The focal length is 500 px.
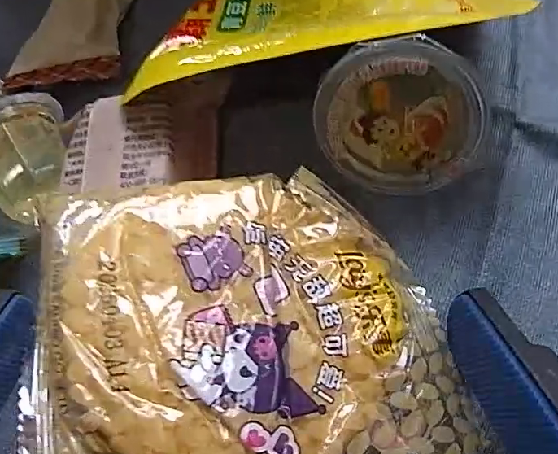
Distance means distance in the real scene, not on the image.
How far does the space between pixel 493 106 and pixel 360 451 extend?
0.363 ft

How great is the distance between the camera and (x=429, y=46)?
113 mm

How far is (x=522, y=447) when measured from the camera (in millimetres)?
77

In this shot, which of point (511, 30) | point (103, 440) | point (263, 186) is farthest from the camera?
point (511, 30)

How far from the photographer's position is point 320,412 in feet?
0.321

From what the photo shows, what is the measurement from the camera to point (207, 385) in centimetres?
9.8

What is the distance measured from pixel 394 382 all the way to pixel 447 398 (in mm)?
14

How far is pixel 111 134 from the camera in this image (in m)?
0.145

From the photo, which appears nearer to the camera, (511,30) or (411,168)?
(411,168)

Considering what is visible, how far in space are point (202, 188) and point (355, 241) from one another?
0.040m

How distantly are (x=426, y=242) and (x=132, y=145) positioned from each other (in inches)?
3.52

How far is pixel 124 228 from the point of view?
113mm

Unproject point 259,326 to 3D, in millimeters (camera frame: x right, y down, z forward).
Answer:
(-4, 21, 105)

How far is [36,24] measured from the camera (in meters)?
0.244

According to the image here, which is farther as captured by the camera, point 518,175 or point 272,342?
point 518,175

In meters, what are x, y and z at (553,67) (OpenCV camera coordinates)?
(0.096, -0.051, 0.147)

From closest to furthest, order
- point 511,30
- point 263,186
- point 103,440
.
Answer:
point 103,440 → point 263,186 → point 511,30

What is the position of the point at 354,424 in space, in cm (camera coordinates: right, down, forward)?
(1.6, 4.1, 9.8)

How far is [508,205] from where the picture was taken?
13.2 cm

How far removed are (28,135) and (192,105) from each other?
5.8 centimetres

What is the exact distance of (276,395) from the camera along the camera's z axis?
3.88 inches

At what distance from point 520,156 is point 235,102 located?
9.9cm
